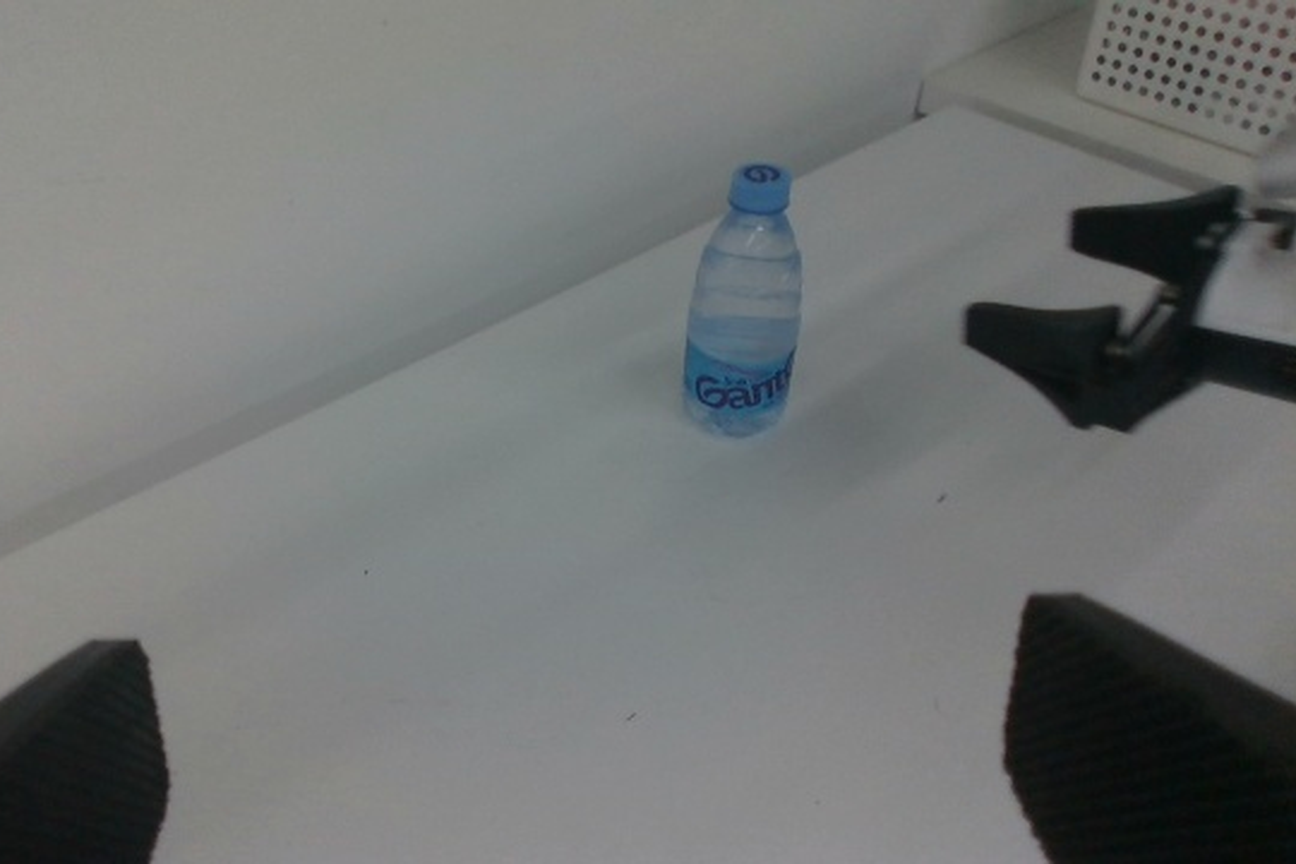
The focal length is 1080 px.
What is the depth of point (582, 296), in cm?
75.2
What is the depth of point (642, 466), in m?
0.625
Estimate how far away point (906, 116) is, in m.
0.980
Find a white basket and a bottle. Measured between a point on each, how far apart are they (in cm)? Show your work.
White basket: at (1191, 61), depth: about 88.0 cm
Bottle: at (742, 320), depth: about 60.0 cm
Difference across the image: about 47.7 cm
Depth difference = 88.0 - 60.0 = 28.0 cm
Total distance = sqrt(difference across the image^2 + depth difference^2) = sqrt(47.7^2 + 28.0^2) = 55.3 cm
